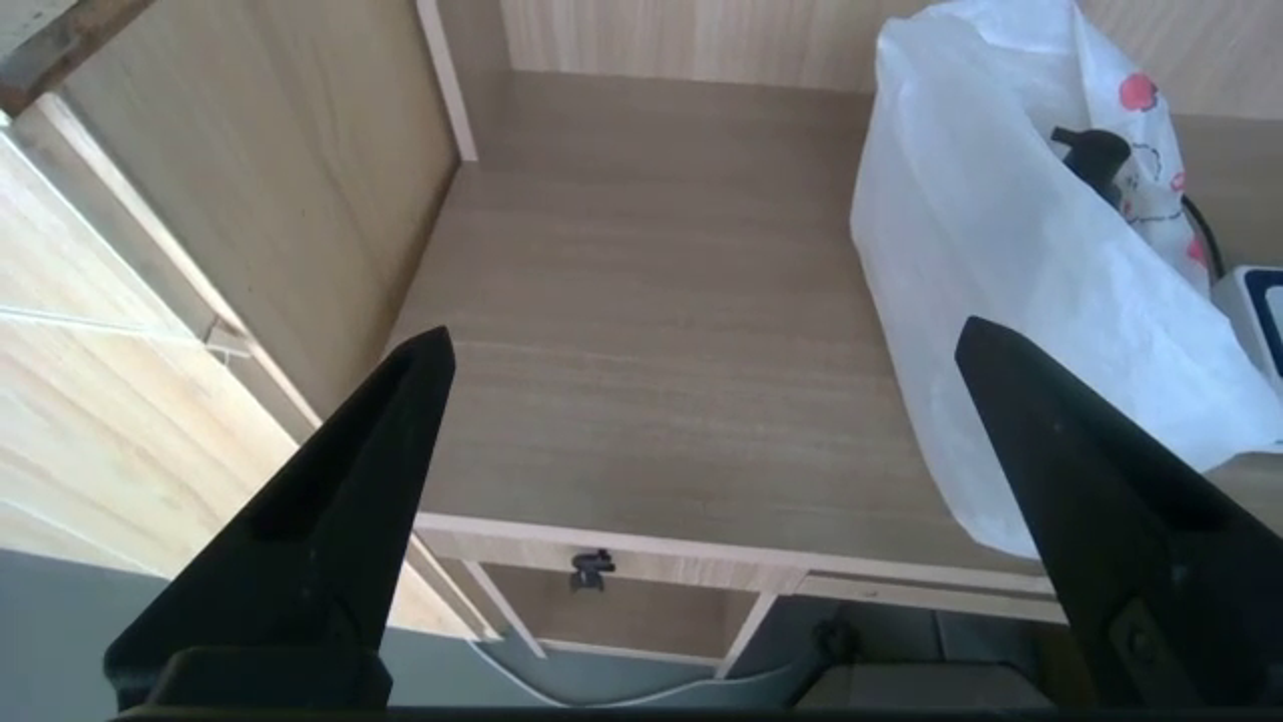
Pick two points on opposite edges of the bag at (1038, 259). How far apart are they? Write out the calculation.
Actual size ≈ 19.9 cm
Endpoints: (882, 320), (1179, 205)
Size in pixels = √((1179 - 882)² + (320 - 205)²) = 318 px
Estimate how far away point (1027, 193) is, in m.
0.301
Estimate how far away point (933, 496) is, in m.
0.424
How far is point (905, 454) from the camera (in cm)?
44.1
